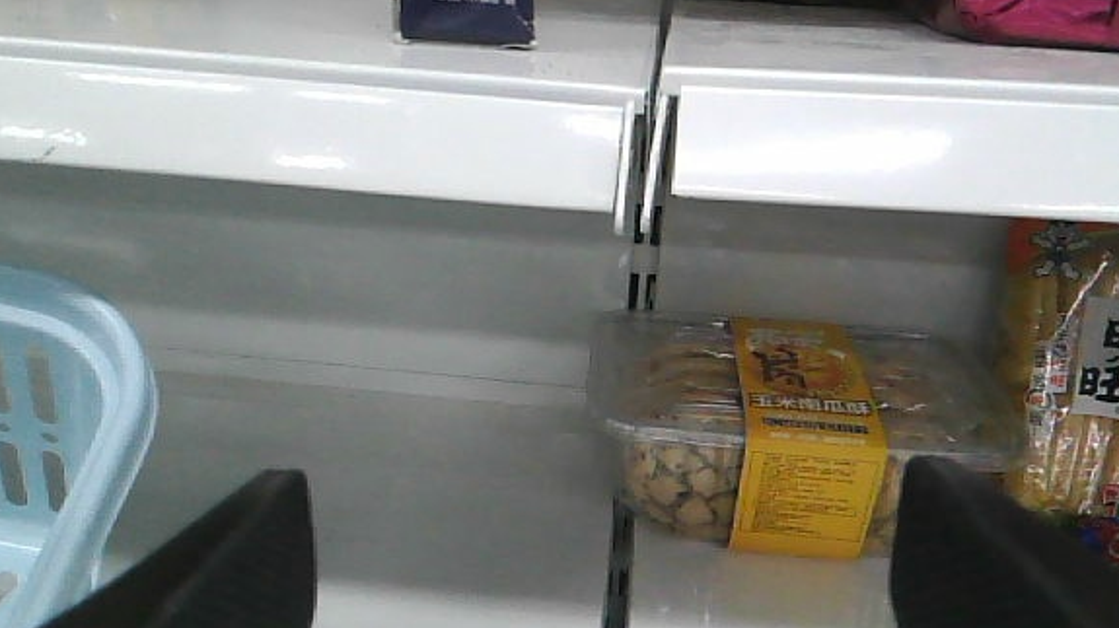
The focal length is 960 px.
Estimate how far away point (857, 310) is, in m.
0.639
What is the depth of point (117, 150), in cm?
26.3
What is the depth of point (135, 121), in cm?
26.2
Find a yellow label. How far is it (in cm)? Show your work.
Position in the image: (791, 440)
Edges: (747, 437), (887, 438)
Size in the image = √((887 - 747)² + (438 - 437)²) = 140 px
Real size ≈ 7.3 cm
Depth = focal length · real size / size in the image = 960 · 7.3 / 140 = 50.1 cm
